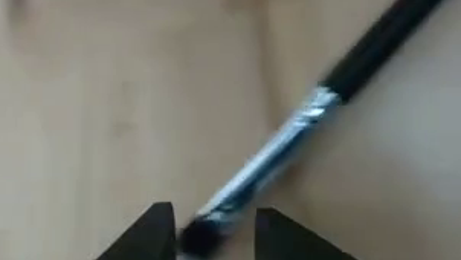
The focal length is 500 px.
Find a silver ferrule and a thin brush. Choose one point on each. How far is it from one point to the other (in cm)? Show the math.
Silver ferrule: at (223, 210), depth ≈ 11.8 cm
Thin brush: at (203, 236), depth ≈ 12.0 cm
Offset in the image plane ≈ 0.8 cm
Depth offset = 12.0 − 11.8 = 0.2 cm
Distance = √(offset in the image plane² + depth offset²) = √(0.8² + 0.2²) = 0.8 cm
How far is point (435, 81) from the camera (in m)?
0.109
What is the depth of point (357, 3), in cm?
11.6
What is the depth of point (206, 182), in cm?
12.2
